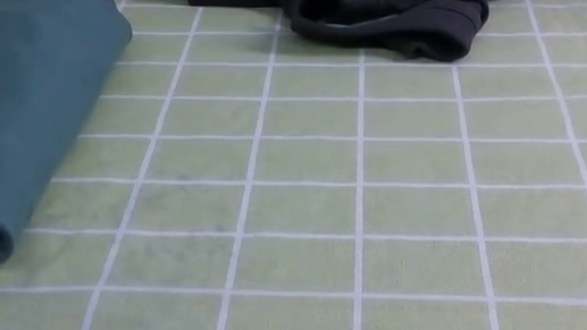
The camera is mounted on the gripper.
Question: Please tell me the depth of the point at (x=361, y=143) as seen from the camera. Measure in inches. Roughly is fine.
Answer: 19 inches.

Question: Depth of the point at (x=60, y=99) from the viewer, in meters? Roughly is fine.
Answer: It's 0.47 meters away.

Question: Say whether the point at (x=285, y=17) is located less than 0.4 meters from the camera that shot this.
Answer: no

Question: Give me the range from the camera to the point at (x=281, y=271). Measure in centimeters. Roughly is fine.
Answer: Looks like 39 centimeters.

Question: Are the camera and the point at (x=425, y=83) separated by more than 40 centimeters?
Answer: yes

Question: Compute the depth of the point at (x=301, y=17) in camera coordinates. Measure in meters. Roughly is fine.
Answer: I'd estimate 0.57 meters.

